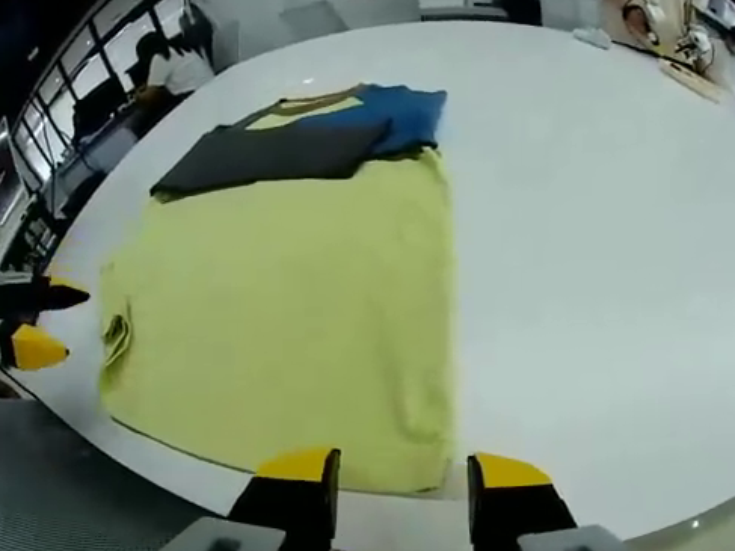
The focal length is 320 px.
- nearer to lens (the spot at column 219, row 550 / the spot at column 258, row 402): the spot at column 219, row 550
- distance to the spot at column 270, row 295 minus distance to the spot at column 557, row 464: 4 inches
- the spot at column 273, row 215 depth: 10 inches
- closer to camera (the spot at column 334, row 58 vs the spot at column 396, row 189): the spot at column 396, row 189
